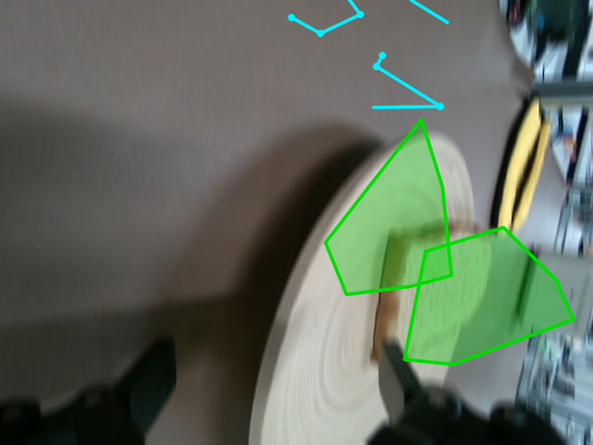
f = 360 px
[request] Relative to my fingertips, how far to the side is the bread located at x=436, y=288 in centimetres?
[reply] From here, 13.0 centimeters to the right.
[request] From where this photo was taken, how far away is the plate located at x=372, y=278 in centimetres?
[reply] Somewhere near 28.2 centimeters.
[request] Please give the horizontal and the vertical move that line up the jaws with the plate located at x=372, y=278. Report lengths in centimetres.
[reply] 6.7 centimeters to the right and 1.1 centimeters up, then it's aligned.
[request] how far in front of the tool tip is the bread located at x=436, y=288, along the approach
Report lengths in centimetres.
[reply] Estimated 15.2 centimeters.
